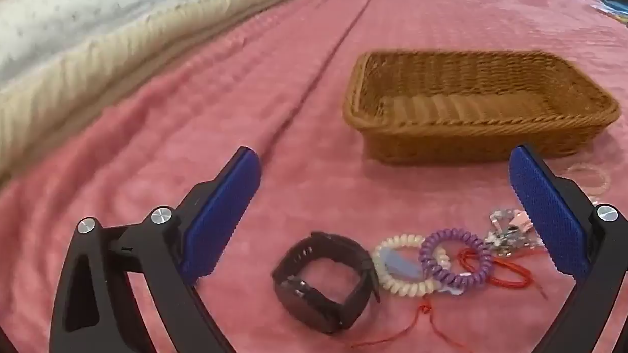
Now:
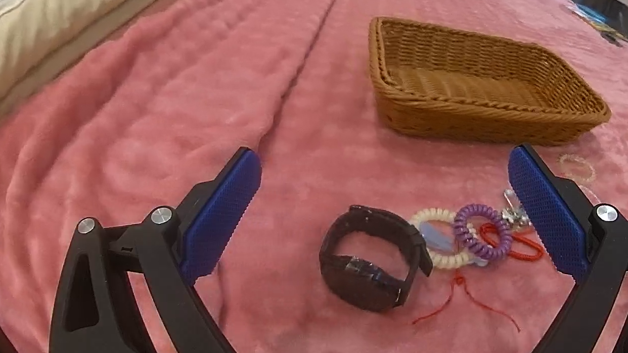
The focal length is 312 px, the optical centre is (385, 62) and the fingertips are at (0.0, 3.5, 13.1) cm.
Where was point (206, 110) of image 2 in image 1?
[206, 153]
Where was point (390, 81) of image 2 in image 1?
[358, 113]
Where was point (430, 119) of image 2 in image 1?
[408, 145]
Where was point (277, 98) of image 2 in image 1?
[267, 139]
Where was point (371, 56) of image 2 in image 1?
[349, 90]
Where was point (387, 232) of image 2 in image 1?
[348, 258]
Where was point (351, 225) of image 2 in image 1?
[315, 250]
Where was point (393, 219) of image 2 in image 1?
[347, 244]
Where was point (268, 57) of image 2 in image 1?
[265, 103]
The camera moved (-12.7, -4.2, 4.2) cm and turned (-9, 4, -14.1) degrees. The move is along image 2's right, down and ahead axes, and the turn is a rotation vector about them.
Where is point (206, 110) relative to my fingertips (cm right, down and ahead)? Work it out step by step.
In image 1: (206, 153)
Lens distortion: too large to triangulate
Depth by eye ≈ 24.6 cm
Right of the camera ≈ -16.2 cm
Down from the camera ≈ 4.4 cm
Offset = (right, down, depth) − fingertips = (-16.2, 4.4, 24.6) − (0.0, 3.5, 13.1) = (-16.2, 0.9, 11.5) cm
Between the fingers? no
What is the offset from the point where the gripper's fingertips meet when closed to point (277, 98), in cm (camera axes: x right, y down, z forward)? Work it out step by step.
In image 1: (267, 139)
Lens distortion: too large to triangulate
Depth by eye ≈ 28.6 cm
Right of the camera ≈ -10.4 cm
Down from the camera ≈ 3.5 cm
Offset = (right, down, depth) − fingertips = (-10.4, 3.5, 28.6) − (0.0, 3.5, 13.1) = (-10.4, 0.0, 15.5) cm
Between the fingers? no
